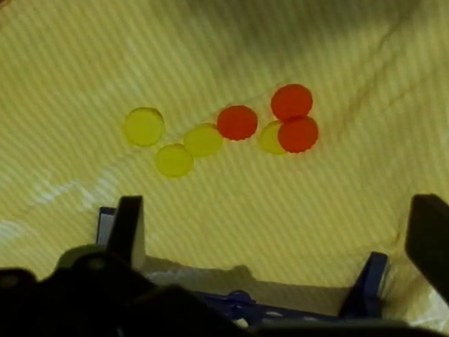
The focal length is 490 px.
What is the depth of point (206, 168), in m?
0.419
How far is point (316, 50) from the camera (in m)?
0.355
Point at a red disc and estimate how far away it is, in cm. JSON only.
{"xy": [298, 133], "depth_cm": 39.2}
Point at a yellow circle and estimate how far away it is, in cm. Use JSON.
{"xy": [144, 127], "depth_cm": 39.3}
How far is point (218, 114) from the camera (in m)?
0.388
